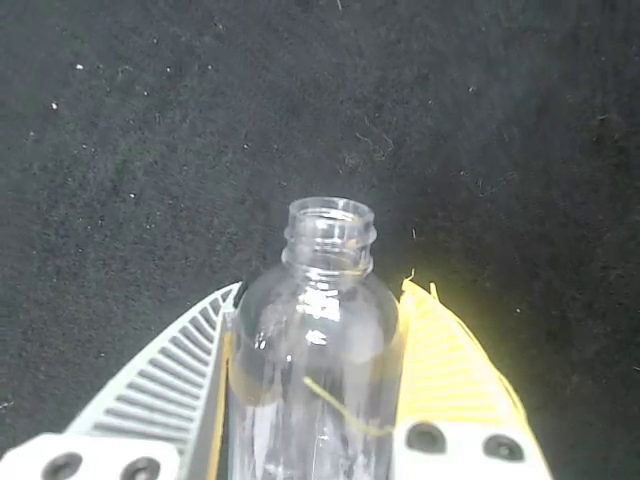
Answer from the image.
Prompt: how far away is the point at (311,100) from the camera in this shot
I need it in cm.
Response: 14.6 cm

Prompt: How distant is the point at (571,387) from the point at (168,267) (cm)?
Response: 14.7 cm

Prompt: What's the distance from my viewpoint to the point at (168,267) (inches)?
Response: 6.5 in

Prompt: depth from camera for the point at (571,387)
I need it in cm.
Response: 15.6 cm

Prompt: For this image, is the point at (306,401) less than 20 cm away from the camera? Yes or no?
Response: yes

